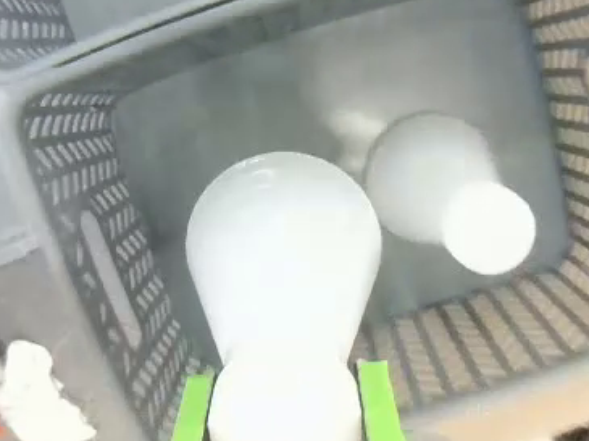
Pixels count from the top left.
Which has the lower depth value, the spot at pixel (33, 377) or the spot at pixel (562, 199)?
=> spot at pixel (562, 199)
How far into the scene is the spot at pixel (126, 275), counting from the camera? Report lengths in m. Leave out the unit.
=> 0.337
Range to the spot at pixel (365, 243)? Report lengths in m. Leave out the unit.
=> 0.218
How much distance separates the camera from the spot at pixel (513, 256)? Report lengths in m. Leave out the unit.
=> 0.250
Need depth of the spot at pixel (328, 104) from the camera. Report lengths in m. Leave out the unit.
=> 0.368
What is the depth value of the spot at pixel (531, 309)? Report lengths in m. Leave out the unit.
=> 0.350
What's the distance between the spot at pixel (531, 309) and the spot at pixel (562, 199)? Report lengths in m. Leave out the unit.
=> 0.085
